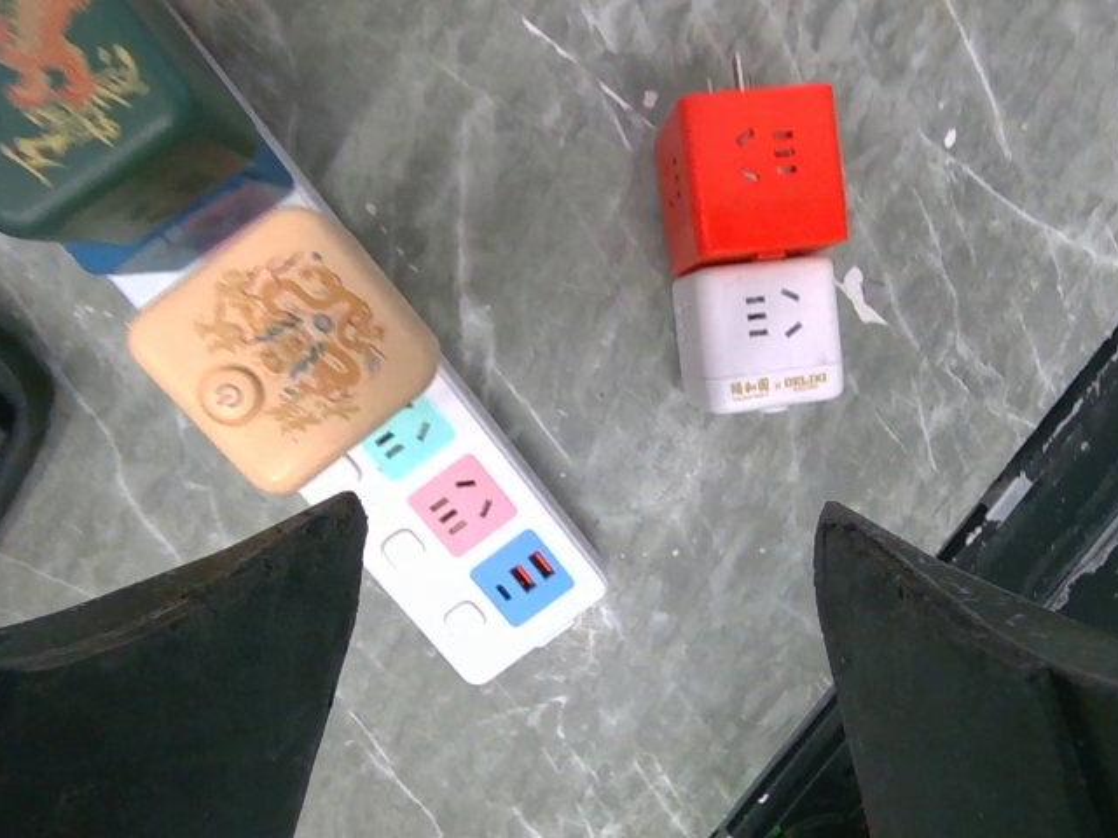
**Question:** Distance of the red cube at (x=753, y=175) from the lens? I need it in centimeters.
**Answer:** ~27.6cm.

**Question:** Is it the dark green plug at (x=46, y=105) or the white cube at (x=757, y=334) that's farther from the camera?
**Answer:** The white cube.

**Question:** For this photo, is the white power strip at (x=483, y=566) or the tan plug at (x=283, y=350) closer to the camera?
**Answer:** The tan plug.

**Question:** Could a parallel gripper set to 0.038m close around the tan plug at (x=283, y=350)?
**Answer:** No.

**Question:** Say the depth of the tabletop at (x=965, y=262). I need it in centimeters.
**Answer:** ~36.3cm.

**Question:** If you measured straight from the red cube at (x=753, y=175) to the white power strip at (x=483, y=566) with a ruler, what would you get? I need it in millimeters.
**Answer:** ~193mm.

